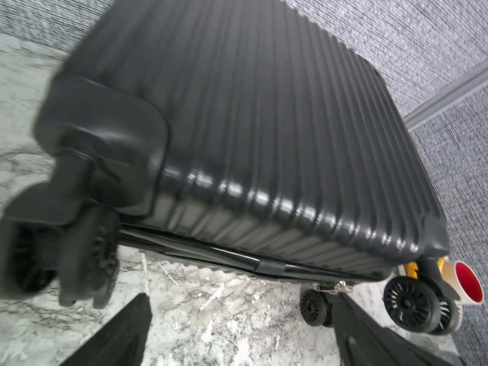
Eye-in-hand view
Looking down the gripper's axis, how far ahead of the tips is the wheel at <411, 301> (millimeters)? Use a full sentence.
The axial distance from the jaws to the wheel at <411, 301> is 77 mm.
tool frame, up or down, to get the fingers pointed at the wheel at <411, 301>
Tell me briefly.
It's down in the gripper's frame.
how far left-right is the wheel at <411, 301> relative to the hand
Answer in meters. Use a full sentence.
The lateral shift required before the jaws line up with the wheel at <411, 301> is 0.181 m to the right.
